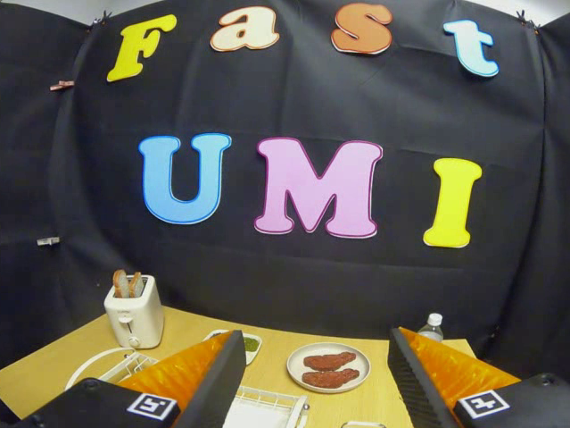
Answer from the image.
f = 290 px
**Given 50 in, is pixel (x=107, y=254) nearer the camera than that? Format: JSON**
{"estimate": true}

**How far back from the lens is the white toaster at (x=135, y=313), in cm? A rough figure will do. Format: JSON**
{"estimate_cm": 59}

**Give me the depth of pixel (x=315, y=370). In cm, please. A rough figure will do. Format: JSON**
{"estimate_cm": 59}

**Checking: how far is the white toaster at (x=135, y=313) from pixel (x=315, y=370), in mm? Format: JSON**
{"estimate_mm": 451}

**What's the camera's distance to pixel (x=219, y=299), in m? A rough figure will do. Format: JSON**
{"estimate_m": 0.92}

